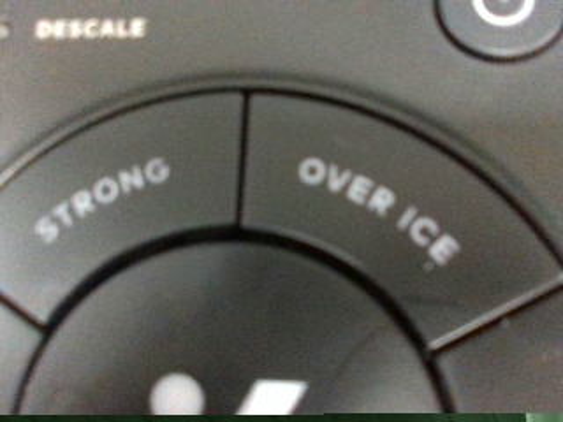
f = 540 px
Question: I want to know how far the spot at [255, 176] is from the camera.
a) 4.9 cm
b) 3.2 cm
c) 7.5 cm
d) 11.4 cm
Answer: a) 4.9 cm

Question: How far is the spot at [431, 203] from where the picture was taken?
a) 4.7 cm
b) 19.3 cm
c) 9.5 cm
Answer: a) 4.7 cm

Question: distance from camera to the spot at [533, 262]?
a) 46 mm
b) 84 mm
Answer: a) 46 mm

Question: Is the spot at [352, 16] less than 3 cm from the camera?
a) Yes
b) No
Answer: b) No

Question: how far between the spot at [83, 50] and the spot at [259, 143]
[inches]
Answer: 0.8 in

